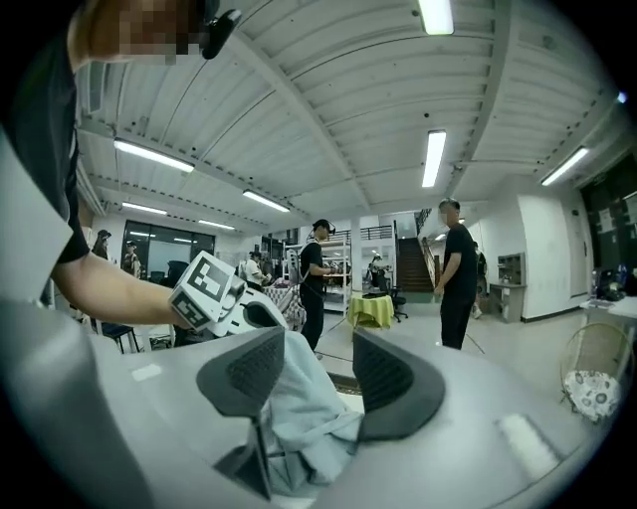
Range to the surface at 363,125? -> 1.52 m
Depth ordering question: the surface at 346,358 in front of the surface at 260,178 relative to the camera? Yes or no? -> yes
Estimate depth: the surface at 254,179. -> 2.69 m
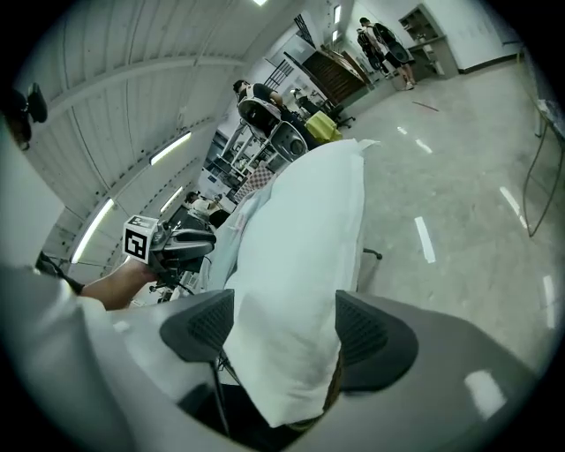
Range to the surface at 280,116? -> 1.09 m
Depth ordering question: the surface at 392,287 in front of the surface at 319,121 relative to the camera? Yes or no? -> yes
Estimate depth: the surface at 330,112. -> 2.22 m
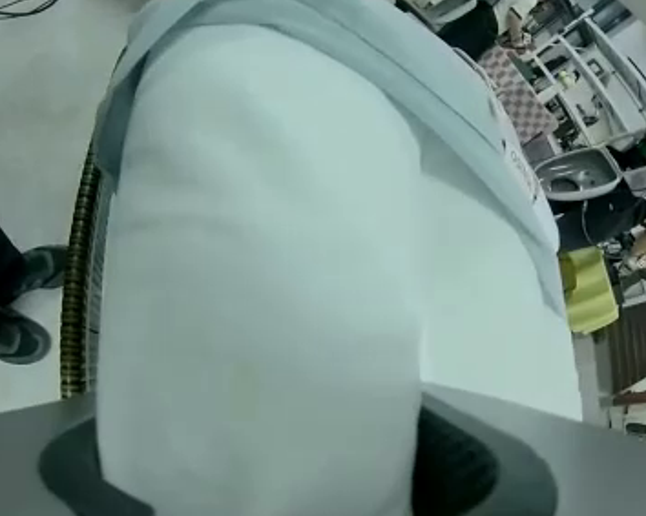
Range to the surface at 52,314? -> 0.54 m
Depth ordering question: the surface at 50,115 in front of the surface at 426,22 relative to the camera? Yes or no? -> yes
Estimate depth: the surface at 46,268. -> 0.52 m
